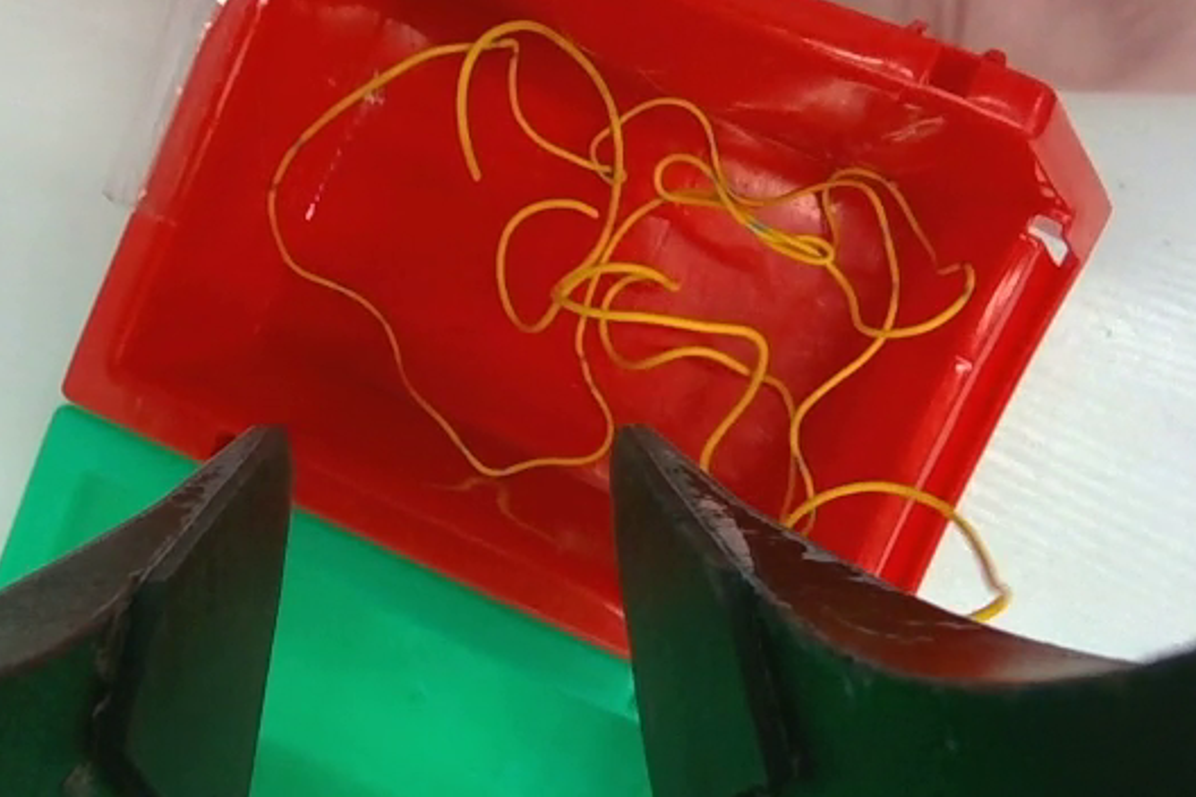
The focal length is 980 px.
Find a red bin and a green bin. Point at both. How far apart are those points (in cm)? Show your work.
Red bin: at (189, 304), depth ≈ 19.9 cm
Green bin: at (438, 723), depth ≈ 26.2 cm
Difference across the image ≈ 12.2 cm
Depth difference = 26.2 - 19.9 = 6.3 cm
Total distance = √(difference across the image² + depth difference²) = √(12.2² + 6.3²) = 13.7 cm
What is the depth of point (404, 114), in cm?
24.8
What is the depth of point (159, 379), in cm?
18.8
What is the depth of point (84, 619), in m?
0.077
